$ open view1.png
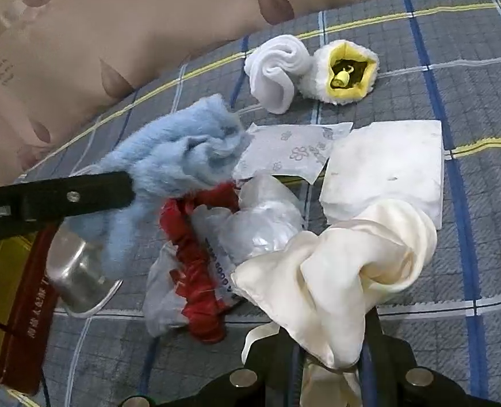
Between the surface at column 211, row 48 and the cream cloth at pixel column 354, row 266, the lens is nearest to the cream cloth at pixel column 354, row 266.
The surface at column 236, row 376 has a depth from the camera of 8.2cm.
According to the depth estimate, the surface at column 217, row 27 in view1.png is 45.1cm from the camera.
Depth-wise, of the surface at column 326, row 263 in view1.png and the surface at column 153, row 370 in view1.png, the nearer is the surface at column 326, row 263 in view1.png.
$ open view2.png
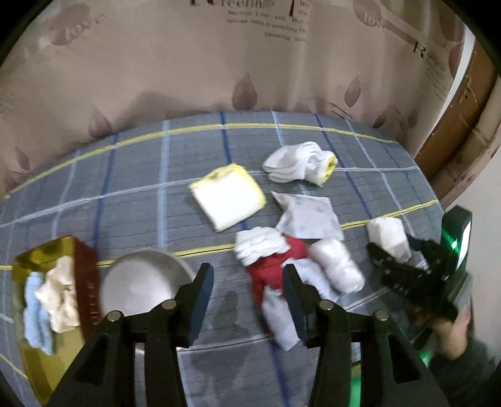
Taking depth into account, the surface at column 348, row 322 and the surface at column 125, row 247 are 24.5cm apart.
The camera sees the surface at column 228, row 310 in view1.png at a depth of 22.3cm.
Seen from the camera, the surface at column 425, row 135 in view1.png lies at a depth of 19.5cm.
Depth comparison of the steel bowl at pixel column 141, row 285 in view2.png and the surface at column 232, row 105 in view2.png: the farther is the surface at column 232, row 105 in view2.png.
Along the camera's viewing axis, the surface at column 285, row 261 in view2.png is 19.4cm out.
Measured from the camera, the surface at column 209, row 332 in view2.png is 17.3cm away.
